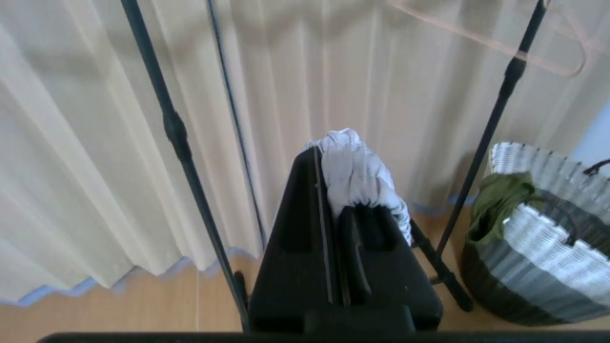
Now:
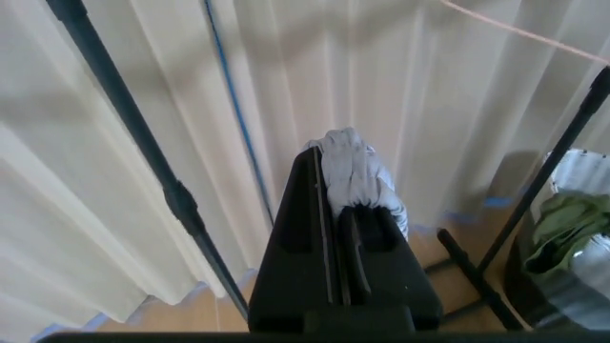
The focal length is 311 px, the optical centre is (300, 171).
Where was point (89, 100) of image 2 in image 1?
[104, 64]
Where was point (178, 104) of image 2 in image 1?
[178, 75]
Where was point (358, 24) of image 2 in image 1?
[329, 19]
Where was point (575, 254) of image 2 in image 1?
[503, 221]
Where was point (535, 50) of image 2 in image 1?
[477, 54]
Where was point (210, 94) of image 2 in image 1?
[204, 66]
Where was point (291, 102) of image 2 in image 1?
[272, 82]
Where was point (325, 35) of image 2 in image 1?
[300, 24]
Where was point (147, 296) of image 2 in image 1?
[133, 266]
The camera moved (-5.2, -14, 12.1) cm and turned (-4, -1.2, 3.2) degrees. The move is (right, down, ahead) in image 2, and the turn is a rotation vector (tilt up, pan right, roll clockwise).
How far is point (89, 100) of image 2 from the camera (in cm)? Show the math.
Same point in image 1: (104, 64)
Lens distortion: small
Without the rotation = (104, 64) rotated by (4, 1.2, -3.2) degrees = (102, 52)
Disparity in y = 52 − 100 = -48 px
Pixels from centre = 52 − 171 = -119 px
Depth = (focal length × move down − pixels from centre × move ahead) / disparity = (311 × (-14) − (-119) × 12.1) / (-48) = (-4354 − (-1439.9)) / (-48) = -2914.1 / (-48) = 60.7 cm
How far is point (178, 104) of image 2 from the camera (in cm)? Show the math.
Same point in image 1: (178, 75)
Lens distortion: small
Without the rotation = (178, 75) rotated by (4, 1.2, -3.2) degrees = (177, 59)
Disparity in y = 59 − 104 = -45 px
Pixels from centre = 59 − 171 = -112 px
Depth = (focal length × move down − pixels from centre × move ahead) / disparity = (311 × (-14) − (-112) × 12.1) / (-45) = (-4354 − (-1355.2)) / (-45) = -2998.8 / (-45) = 66.6 cm
